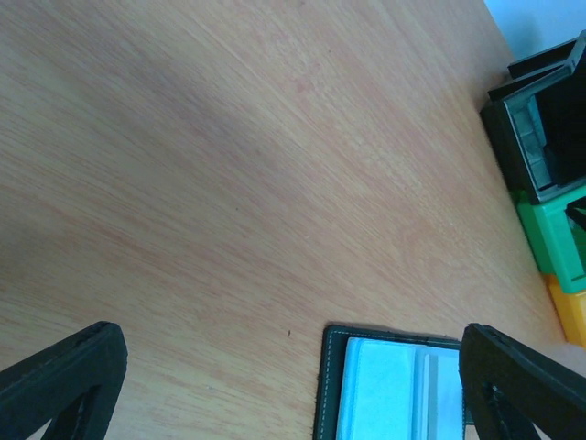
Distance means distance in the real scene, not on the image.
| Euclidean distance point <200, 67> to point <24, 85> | 0.073 meters |
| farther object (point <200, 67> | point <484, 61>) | point <484, 61> |
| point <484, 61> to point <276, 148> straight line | 0.345 meters |
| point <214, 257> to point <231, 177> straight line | 0.039 meters |
